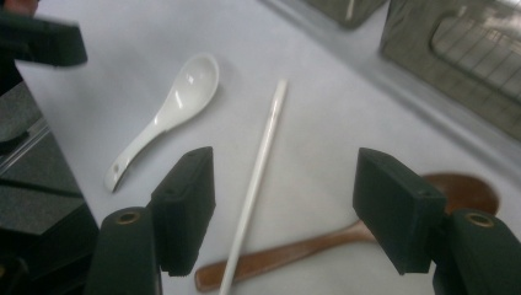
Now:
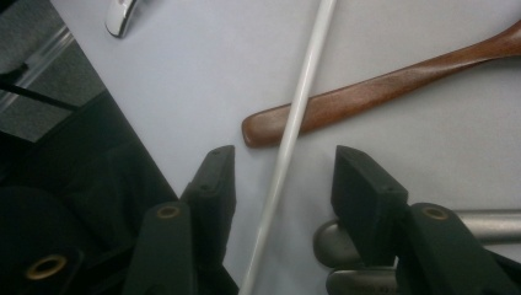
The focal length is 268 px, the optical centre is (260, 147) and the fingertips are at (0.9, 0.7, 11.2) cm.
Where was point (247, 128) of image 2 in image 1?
[199, 275]
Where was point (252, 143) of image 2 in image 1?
[202, 287]
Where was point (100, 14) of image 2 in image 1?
[100, 171]
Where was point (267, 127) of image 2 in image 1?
[212, 275]
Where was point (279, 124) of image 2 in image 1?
[220, 274]
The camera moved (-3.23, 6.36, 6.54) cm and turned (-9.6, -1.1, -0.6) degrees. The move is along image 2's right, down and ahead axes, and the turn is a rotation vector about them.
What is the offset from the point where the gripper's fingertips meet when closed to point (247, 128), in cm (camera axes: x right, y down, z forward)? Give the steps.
Same point in image 1: (199, 275)
Lens distortion: small
Corrected for the turn = (199, 275) rotated by (9.6, 1.1, 0.6) degrees = (207, 223)
Parallax in y = 223 - 128 = 95 px
Pixels from centre = 223 - 147 = 76 px
Depth = (focal length * move down - pixels from centre * move ahead) / parallax = (268 * 6.36 - 76 * 6.54) / 95 = (1704.48 - 497.04) / 95 = 1207.44 / 95 = 12.7 cm
Right of the camera = (x - centre x) * depth / focal length = (247 - 260) * 12.7 / 268 = -0.6 cm
Down from the camera = (y - centre y) * depth / focal length = (128 - 147) * 12.7 / 268 = -0.9 cm
Offset = (right, down, depth) - fingertips = (-0.6, -0.9, 12.7) - (0.9, 0.7, 11.2) = (-1.5, -1.6, 1.5) cm
Between the fingers? no
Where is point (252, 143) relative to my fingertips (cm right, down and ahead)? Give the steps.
Same point in image 1: (202, 287)
Lens distortion: small
Corrected for the turn = (202, 287) rotated by (9.6, 1.1, 0.6) degrees = (210, 233)
Parallax in y = 233 - 143 = 90 px
Pixels from centre = 233 - 147 = 86 px
Depth = (focal length * move down - pixels from centre * move ahead) / parallax = (268 * 6.36 - 86 * 6.54) / 90 = (1704.48 - 562.44) / 90 = 1142.04 / 90 = 12.7 cm
Right of the camera = (x - centre x) * depth / focal length = (252 - 260) * 12.7 / 268 = -0.4 cm
Down from the camera = (y - centre y) * depth / focal length = (143 - 147) * 12.7 / 268 = -0.2 cm
Offset = (right, down, depth) - fingertips = (-0.4, -0.2, 12.7) - (0.9, 0.7, 11.2) = (-1.3, -0.9, 1.5) cm
Between the fingers? no
